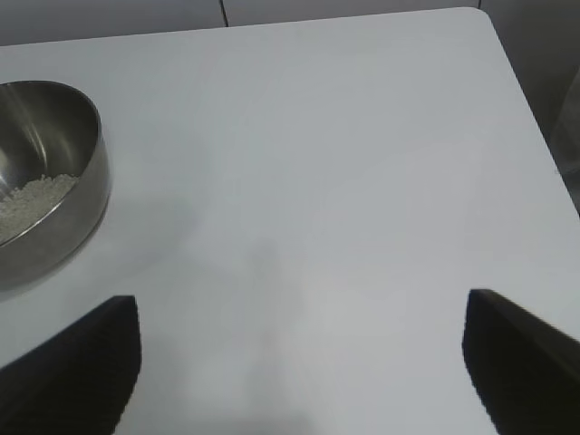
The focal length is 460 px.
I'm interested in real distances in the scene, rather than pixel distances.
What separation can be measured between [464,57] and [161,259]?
0.40 meters

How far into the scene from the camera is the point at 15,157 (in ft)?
1.42

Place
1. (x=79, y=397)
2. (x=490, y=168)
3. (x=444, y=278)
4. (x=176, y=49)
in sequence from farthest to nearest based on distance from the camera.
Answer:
(x=176, y=49) > (x=490, y=168) > (x=444, y=278) > (x=79, y=397)

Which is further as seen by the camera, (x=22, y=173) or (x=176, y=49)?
(x=176, y=49)

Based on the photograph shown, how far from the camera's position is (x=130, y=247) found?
1.232 ft

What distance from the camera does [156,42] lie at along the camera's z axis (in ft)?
1.90

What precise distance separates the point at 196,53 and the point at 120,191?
225 mm

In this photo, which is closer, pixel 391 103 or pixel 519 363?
pixel 519 363

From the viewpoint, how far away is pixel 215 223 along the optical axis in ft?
1.28

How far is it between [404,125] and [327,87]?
0.10m

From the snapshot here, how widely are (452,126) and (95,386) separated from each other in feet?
1.39

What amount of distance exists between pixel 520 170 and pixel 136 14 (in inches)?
19.93

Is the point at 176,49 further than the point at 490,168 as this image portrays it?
Yes

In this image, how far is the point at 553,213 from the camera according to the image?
15.02 inches

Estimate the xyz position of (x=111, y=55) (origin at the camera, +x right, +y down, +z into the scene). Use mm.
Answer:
(-217, -182, 562)

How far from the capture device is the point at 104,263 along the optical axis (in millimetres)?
367

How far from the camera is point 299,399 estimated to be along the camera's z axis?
294mm

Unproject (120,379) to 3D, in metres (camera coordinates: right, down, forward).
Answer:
(-0.040, 0.040, 0.110)

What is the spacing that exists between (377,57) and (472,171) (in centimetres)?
19.6

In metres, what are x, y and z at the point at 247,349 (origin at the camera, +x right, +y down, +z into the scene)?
(-0.031, 0.097, 0.317)

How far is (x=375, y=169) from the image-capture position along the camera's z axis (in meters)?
0.42

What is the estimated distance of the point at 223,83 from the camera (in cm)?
51.8

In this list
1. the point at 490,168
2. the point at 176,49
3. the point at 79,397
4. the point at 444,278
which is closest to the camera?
the point at 79,397
